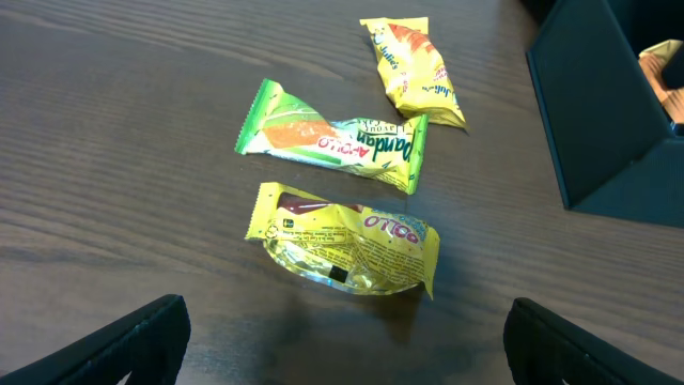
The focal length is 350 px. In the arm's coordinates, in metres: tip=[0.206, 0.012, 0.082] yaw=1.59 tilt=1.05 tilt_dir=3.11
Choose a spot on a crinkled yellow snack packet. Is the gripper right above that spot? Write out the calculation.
Crinkled yellow snack packet: at (361, 249)
Spot straight below the gripper: (323, 364)
Gap right in the image ≈ 0.017 m
Gap up in the image ≈ 0.053 m
Image right, in the arm's axes = (cos(yaw), sin(yaw)) = (cos(1.59), sin(1.59)) = (-0.019, 1.000)
Image up, in the arm's axes = (-sin(yaw), cos(yaw)) = (-1.000, -0.019)
Move = gap right · image right + gap up · image up = 0.017 · (-0.019, 1.000) + 0.053 · (-1.000, -0.019) = (-0.053, 0.016) m
New position = tip + move = (0.206, 0.012) + (-0.053, 0.016) = (0.153, 0.028) m
Distance to move = √((-0.053)² + 0.016²) = 0.055 m
Lined up (within 0.02 m)? 0.055 ≥ 0.02, so no
